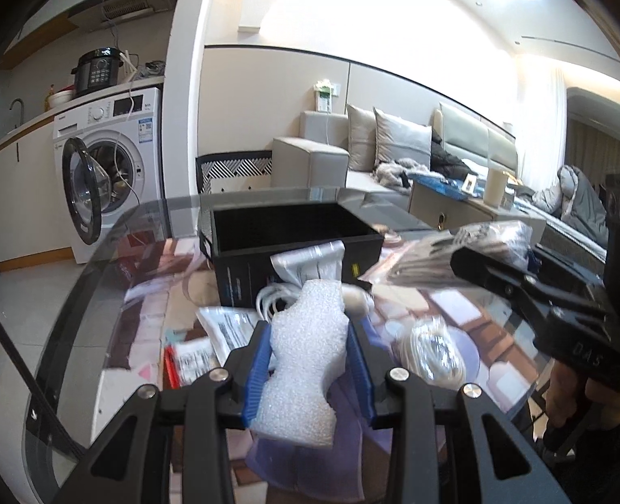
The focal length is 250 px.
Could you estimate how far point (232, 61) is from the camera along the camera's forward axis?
1227mm

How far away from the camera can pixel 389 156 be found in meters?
1.404

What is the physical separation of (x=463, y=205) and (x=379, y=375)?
86.7 centimetres

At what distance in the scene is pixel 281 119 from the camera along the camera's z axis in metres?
1.543

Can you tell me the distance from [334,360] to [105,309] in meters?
0.276

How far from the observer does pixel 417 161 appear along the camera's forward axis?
1.446 m

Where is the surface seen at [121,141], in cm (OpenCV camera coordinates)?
(-84.4, -51.1, 79.9)

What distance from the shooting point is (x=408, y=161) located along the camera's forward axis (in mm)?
1377

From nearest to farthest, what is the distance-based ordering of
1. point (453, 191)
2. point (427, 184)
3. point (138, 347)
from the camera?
1. point (138, 347)
2. point (453, 191)
3. point (427, 184)

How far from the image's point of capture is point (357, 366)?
9.0 centimetres

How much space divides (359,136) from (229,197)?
1194 mm

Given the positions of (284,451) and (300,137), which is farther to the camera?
(300,137)

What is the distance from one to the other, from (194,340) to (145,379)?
0.064 m

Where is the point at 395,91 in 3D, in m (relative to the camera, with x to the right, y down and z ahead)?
(0.694, -1.332, 1.656)

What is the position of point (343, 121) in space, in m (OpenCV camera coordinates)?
(0.233, -0.910, 1.552)

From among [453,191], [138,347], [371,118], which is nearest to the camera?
[138,347]

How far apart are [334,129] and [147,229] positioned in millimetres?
1488

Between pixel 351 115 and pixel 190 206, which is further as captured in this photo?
pixel 351 115

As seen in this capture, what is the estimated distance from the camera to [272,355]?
0.389 ft

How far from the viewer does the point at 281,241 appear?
34.2cm

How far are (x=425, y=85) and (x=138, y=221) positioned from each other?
238.8cm

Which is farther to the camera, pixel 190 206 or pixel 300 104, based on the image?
pixel 300 104

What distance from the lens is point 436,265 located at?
0.136m
